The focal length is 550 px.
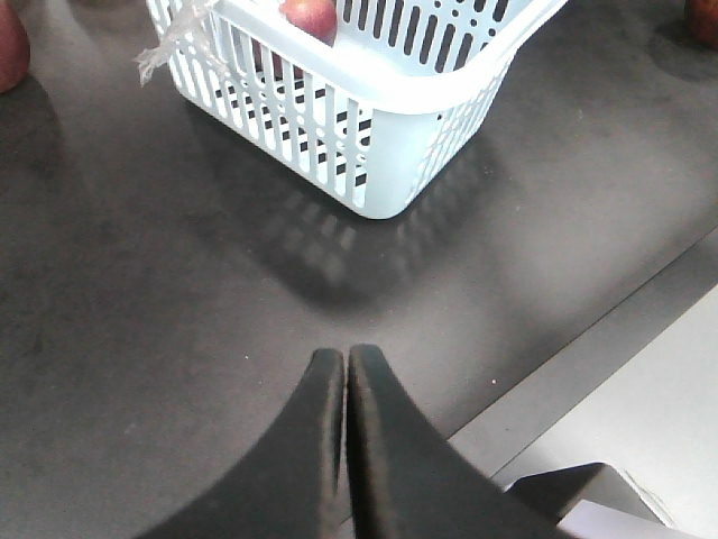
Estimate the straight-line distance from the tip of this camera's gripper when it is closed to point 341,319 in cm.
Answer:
24.5

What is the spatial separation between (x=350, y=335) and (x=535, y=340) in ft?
0.398

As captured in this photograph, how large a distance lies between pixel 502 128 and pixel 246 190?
0.219 m

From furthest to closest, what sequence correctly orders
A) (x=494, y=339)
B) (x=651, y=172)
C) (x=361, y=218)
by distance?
(x=651, y=172), (x=361, y=218), (x=494, y=339)

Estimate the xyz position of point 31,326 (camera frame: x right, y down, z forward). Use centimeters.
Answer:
(-19.6, 4.8, 35.0)

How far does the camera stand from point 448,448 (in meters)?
0.080

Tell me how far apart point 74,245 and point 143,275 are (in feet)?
0.179

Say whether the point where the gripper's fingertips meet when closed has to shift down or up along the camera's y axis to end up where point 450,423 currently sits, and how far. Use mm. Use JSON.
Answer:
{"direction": "down", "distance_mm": 74}

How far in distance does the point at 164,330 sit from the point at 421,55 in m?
0.308

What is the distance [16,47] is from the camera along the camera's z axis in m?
0.430

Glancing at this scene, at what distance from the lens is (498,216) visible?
0.417 meters

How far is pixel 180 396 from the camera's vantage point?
0.332 metres

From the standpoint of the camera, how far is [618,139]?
466mm

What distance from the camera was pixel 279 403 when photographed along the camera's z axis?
13.14 inches

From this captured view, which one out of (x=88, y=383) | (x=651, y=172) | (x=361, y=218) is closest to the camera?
(x=88, y=383)

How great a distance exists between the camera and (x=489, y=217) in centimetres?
41.6

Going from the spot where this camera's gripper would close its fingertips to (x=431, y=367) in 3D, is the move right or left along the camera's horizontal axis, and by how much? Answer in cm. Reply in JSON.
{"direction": "right", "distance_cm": 5.4}

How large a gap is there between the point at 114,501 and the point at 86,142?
0.870 ft

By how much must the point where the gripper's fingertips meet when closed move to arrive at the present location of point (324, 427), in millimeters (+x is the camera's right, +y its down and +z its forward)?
(-3, -3, -37)

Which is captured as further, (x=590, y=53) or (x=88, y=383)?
(x=590, y=53)

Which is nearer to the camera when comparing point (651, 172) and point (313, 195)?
point (313, 195)

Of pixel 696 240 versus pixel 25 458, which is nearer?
pixel 25 458

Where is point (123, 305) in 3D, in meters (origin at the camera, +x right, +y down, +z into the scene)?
(-0.143, 0.036, 0.360)

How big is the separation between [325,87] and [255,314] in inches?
6.00

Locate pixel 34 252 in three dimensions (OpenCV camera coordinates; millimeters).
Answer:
(-210, 1, 378)

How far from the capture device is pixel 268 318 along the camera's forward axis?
362 millimetres

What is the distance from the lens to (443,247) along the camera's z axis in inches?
15.73
